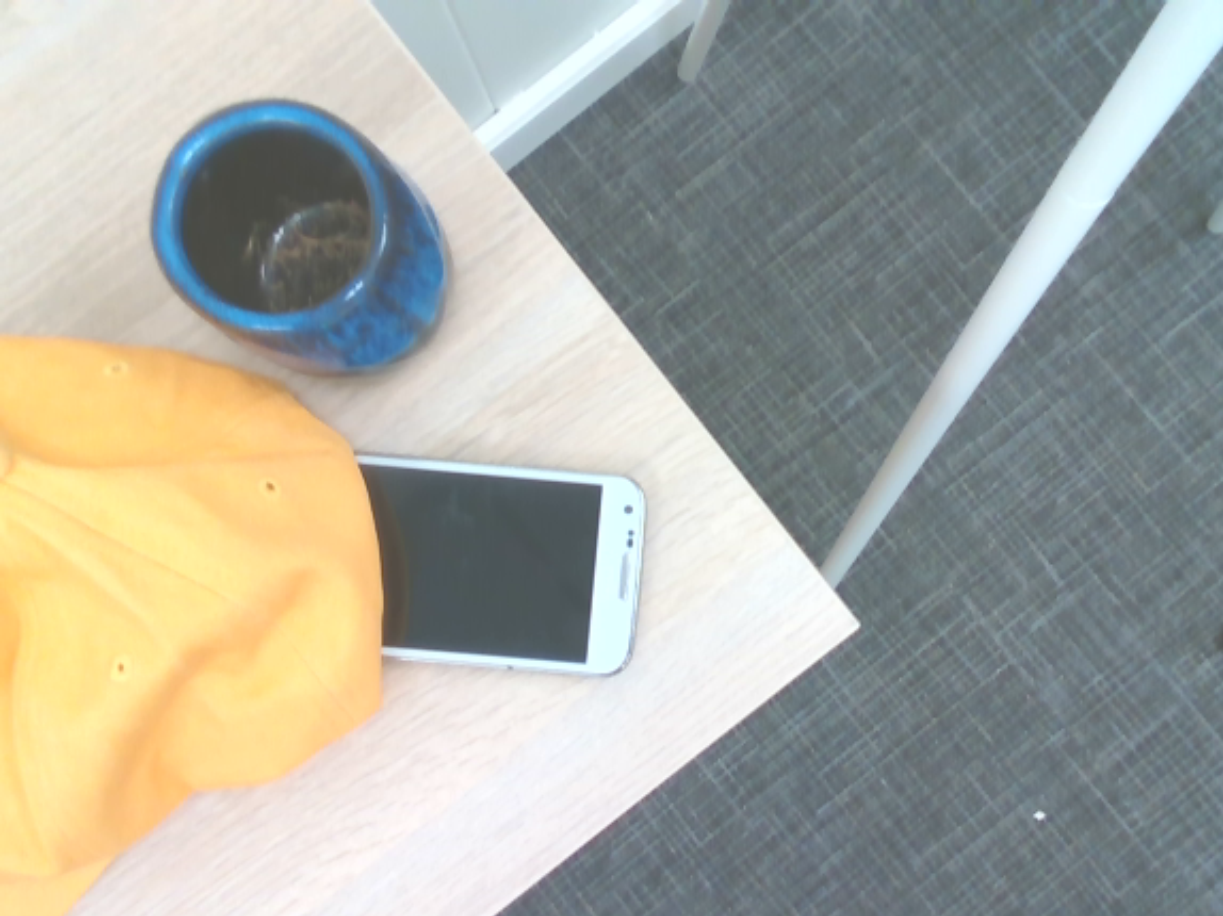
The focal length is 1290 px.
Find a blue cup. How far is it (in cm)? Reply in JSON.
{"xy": [295, 239], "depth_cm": 43.4}
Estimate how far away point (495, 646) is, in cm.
42.6
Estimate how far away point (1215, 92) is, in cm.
116.1
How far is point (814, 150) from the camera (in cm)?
117.2
